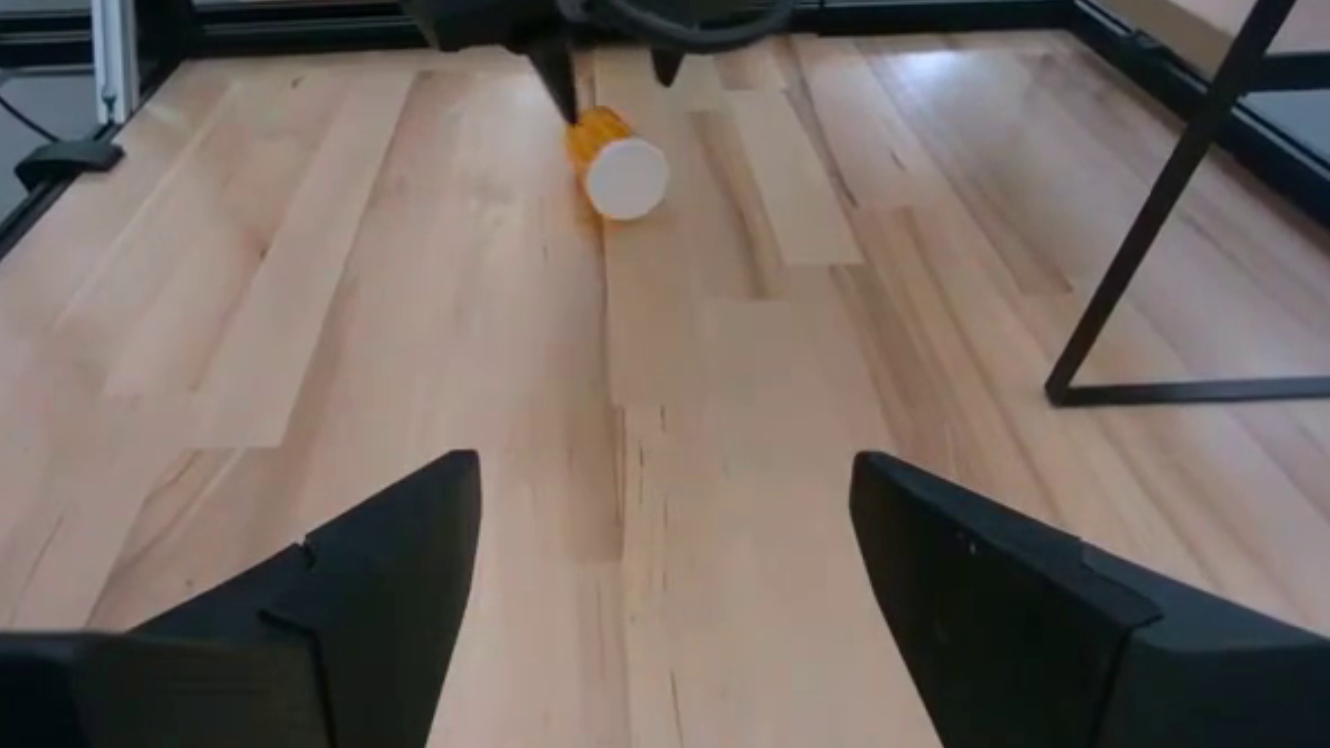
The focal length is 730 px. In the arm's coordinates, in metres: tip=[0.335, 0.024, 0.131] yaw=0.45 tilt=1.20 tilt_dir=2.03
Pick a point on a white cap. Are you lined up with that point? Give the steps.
White cap: at (627, 171)
Spot straight below the gripper: below the image
Offset right in the image ≈ -0.002 m
Offset up in the image ≈ 0.283 m
Image right, in the arm's axes = (cos(yaw), sin(yaw)) = (cos(0.45), sin(0.45)) = (0.900, 0.435)
Image up, in the arm's axes = (-sin(yaw), cos(yaw)) = (-0.435, 0.900)
Move = offset right × image right + offset up × image up = -0.002 × (0.900, 0.435) + 0.283 × (-0.435, 0.900) = (-0.125, 0.254) m
Goal = tip + move = (0.335, 0.024) + (-0.125, 0.254) = (0.210, 0.278) m
Length of the move = √((-0.125)² + 0.254²) = 0.283 m
Lined up (within 0.02 m)? 0.283 ≥ 0.02, so no
